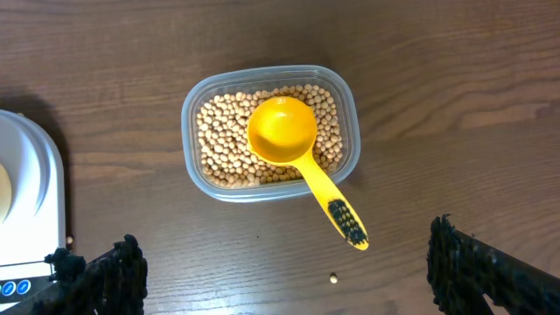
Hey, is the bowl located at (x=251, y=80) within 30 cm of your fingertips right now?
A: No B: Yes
B
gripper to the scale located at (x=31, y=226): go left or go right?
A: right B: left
B
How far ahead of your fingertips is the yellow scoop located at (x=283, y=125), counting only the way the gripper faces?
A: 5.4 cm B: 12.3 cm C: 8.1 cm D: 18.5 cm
D
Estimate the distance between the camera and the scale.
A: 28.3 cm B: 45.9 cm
A
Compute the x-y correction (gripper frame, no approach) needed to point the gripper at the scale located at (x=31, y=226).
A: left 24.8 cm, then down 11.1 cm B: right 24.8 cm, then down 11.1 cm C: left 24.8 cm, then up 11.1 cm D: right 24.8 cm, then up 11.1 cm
A
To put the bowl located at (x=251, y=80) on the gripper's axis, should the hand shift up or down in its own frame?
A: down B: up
B
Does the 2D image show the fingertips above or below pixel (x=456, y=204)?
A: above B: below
B
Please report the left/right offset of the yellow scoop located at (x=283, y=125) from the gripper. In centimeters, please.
right 0.4 cm
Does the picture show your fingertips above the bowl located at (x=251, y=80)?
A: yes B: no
B
